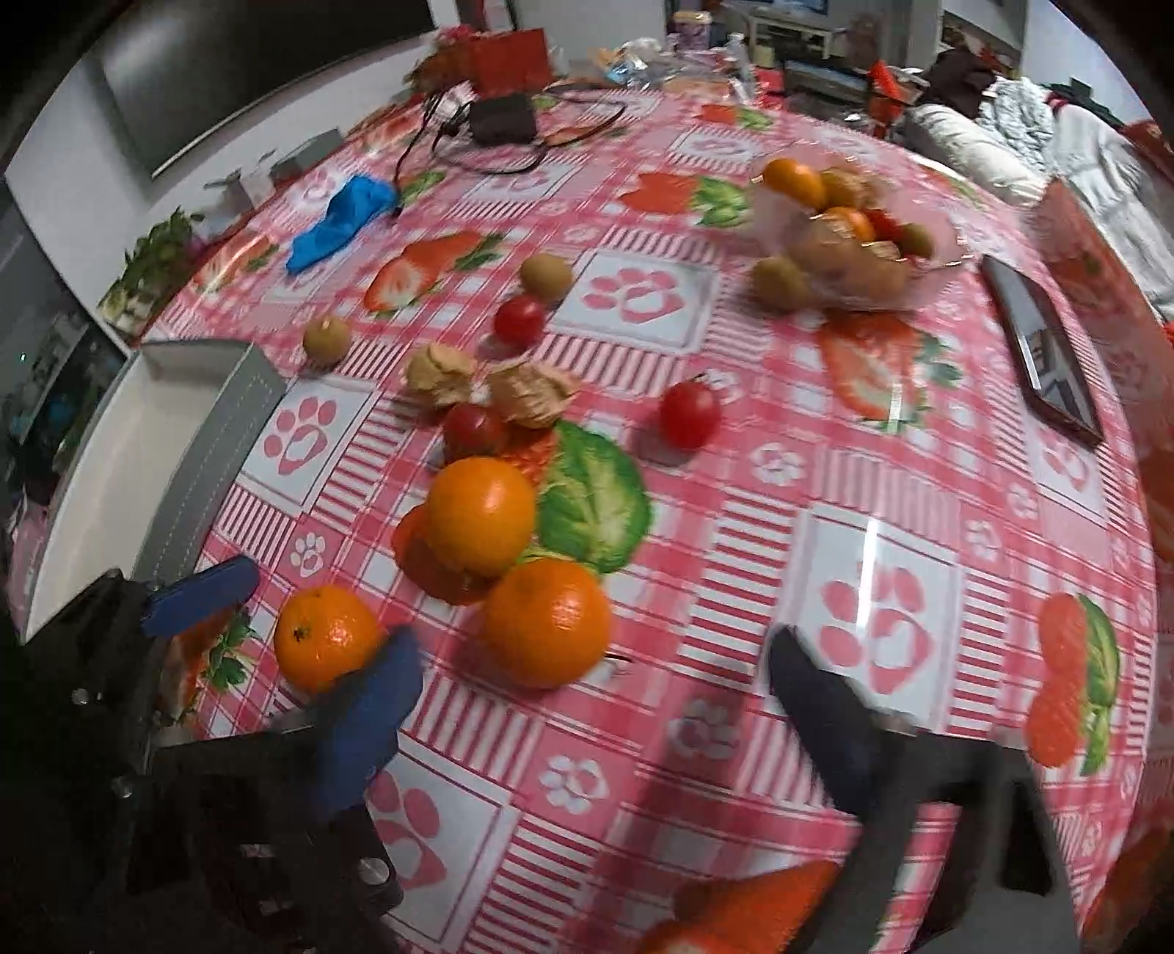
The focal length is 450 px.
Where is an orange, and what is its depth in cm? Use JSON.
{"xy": [548, 614], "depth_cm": 10.7}
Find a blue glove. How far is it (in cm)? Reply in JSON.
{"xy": [360, 200], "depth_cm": 26.0}
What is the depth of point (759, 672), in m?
0.122
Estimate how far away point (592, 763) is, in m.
0.115
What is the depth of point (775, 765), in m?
0.108
